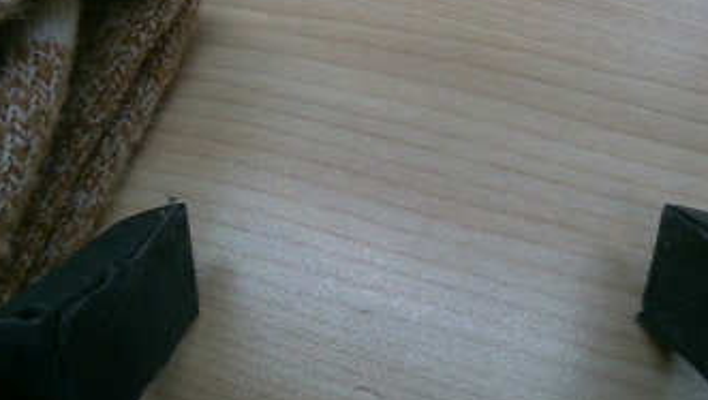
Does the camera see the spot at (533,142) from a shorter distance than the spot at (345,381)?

Nope

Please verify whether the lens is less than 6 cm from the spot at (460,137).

Nope

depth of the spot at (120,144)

10.8 cm

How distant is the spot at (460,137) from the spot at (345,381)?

6.2 cm

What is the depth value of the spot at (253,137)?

11.6 cm

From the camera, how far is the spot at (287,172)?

11.2 cm

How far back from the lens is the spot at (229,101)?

12.2 cm

